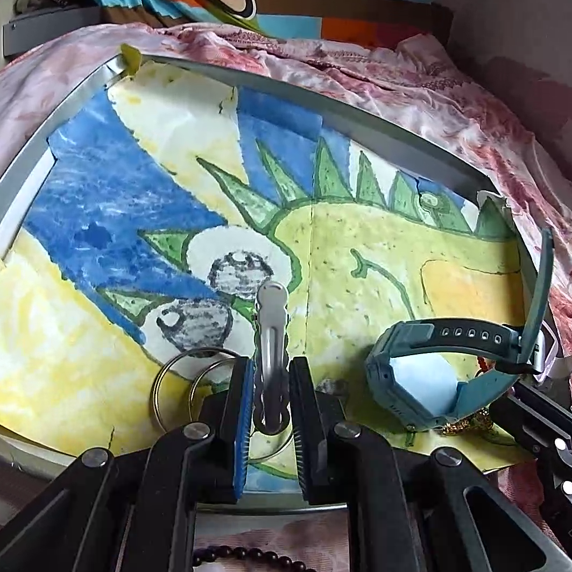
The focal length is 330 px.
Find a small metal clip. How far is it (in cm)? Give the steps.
Position in the image: (270, 339)
Opposite edges: (271, 281), (271, 435)
Apparent size = 435 - 281 = 154 px
Real size ≈ 5.8 cm
Depth = focal length · real size / apparent size = 330 · 5.8 / 154 = 12.4 cm
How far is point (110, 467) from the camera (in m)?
0.06
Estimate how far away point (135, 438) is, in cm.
10.9
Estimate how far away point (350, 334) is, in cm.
16.3
